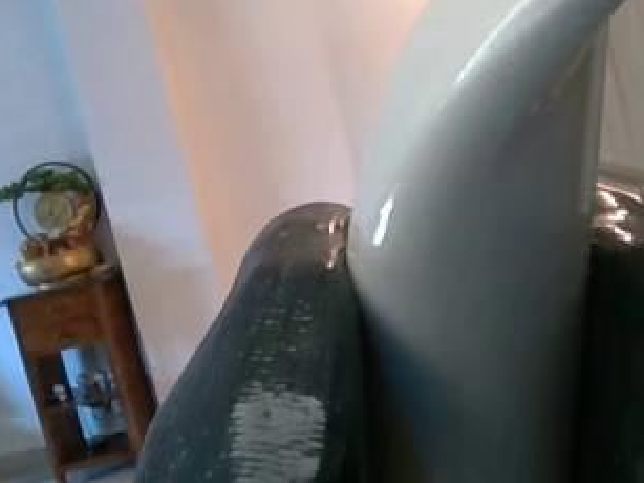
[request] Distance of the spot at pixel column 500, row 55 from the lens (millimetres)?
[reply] I'd estimate 60 mm.
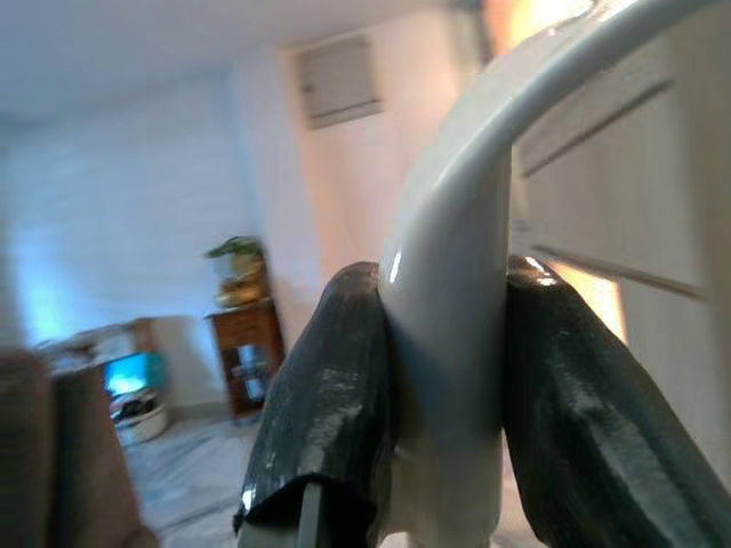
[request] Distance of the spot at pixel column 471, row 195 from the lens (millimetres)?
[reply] I'd estimate 61 mm.
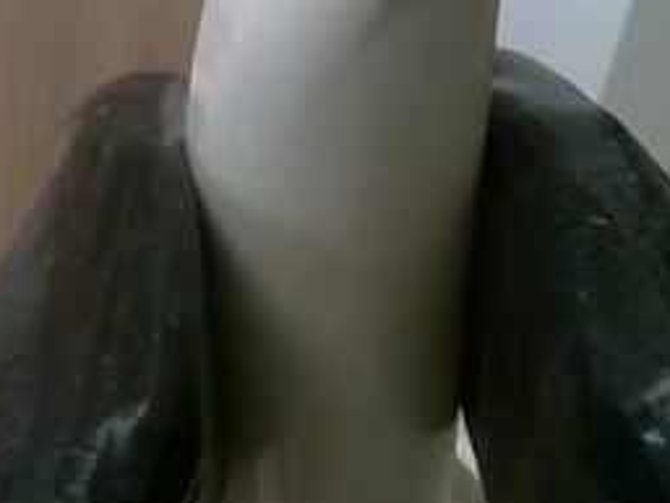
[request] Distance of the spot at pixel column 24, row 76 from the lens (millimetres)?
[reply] I'd estimate 1067 mm.
